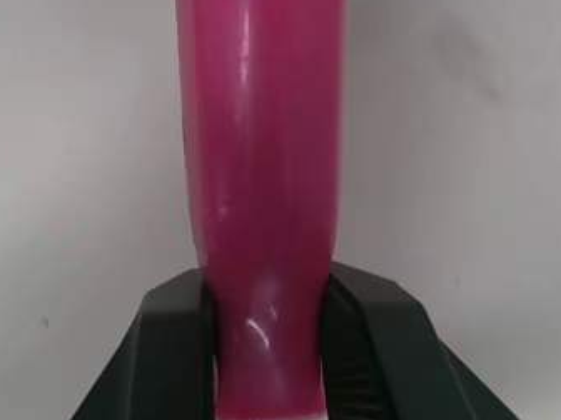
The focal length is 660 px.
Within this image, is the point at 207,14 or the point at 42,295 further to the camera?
the point at 42,295

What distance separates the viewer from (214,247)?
0.085m

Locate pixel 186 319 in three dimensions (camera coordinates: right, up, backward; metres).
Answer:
(-0.011, -0.012, -0.073)

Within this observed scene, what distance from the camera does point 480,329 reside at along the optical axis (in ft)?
0.393

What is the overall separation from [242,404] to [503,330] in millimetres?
54

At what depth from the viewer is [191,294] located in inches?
3.18

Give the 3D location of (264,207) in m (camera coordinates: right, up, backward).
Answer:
(-0.002, 0.000, -0.083)

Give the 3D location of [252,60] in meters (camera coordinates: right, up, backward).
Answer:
(-0.003, 0.017, -0.078)

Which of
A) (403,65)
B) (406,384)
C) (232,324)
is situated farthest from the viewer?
(403,65)

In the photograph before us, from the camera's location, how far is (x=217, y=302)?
0.087 m

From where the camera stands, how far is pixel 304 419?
0.092 meters

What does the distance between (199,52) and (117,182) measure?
0.156 feet

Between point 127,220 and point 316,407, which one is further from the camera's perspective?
point 127,220

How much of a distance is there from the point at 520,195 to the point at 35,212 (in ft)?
0.290

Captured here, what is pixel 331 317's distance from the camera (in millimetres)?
84

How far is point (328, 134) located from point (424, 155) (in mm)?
36

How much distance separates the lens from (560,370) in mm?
121

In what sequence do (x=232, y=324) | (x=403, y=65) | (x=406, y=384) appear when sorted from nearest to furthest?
1. (x=406, y=384)
2. (x=232, y=324)
3. (x=403, y=65)

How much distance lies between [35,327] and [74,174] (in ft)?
0.109

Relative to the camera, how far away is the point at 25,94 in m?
0.118

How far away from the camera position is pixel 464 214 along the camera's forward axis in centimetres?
11.7

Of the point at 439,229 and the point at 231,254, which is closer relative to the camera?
the point at 231,254
